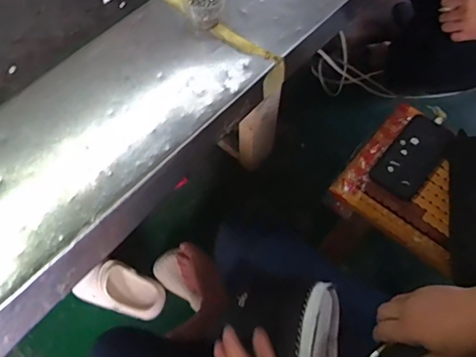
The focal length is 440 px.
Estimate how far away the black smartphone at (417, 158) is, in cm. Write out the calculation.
Edges: (436, 123), (387, 191)
True size across the view ≈ 14.9 cm
Apparent size = √((436 - 387)² + (191 - 123)²) = 84 px
Depth = focal length · true size / apparent size = 440 · 14.9 / 84 = 78.0 cm
